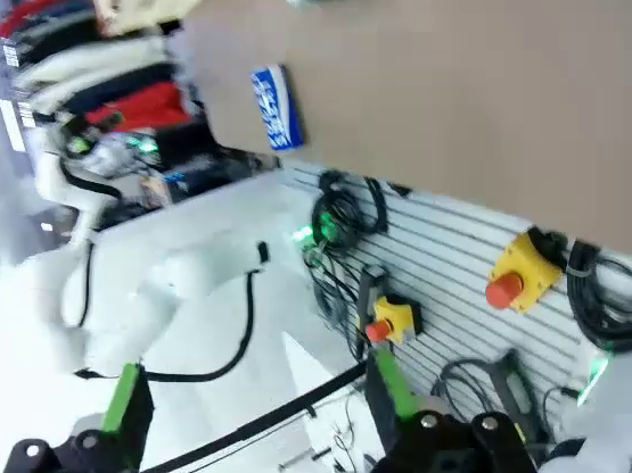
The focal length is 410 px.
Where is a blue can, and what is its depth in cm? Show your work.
Location: (273, 96)
Edges: (265, 66), (289, 149)
Apparent size = √((289 − 265)² + (149 − 66)²) = 86 px
Actual size ≈ 13.2 cm
Depth = focal length × actual size / apparent size = 410 × 13.2 / 86 = 62.9 cm
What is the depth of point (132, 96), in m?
1.855
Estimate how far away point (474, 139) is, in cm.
34.4
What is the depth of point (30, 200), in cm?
535.3
